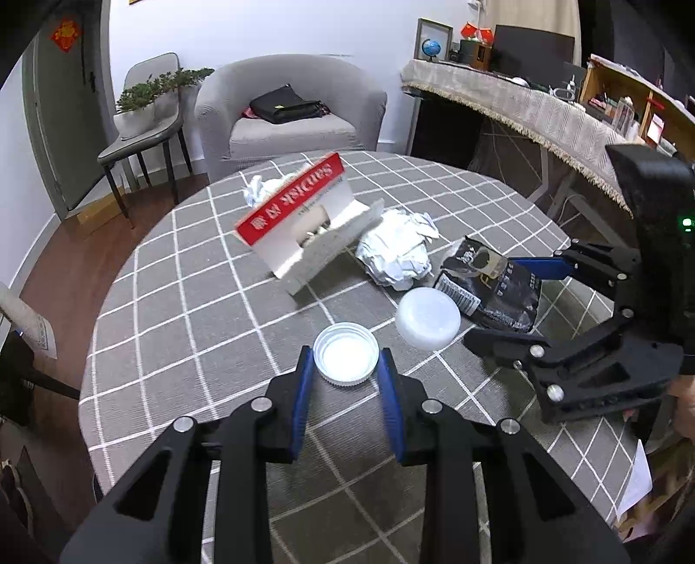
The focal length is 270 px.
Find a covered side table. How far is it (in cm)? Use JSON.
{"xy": [521, 108], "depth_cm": 61.3}
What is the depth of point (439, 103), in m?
1.121
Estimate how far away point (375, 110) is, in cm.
81.9
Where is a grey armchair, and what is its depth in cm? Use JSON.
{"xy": [297, 137], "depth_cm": 84.7}
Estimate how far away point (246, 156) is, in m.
0.834
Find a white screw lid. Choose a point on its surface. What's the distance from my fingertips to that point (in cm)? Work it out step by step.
Where the fingertips would meet: at (344, 356), depth ~ 13.1 cm
White screw lid: at (346, 360), depth ~ 12.6 cm
Forward = object depth - fingertip depth = 12.6 - 13.1 = -0.5 cm
Right of the fingertips ~ 0.1 cm
Down from the fingertips ~ 0.1 cm
Total distance = sqrt(forward**2 + right**2 + down**2) = sqrt((-0.5)**2 + 0.1**2 + 0.1**2) = 0.5 cm
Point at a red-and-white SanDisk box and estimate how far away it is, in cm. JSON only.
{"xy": [300, 216], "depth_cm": 15.6}
